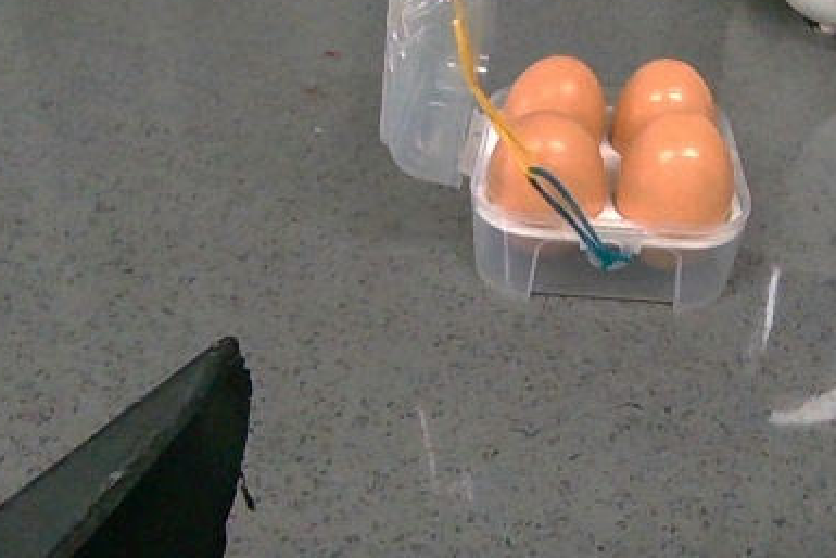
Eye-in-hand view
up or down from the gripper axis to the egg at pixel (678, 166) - Down.
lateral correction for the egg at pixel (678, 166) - Right.
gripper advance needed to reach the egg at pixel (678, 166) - 18.0 cm.
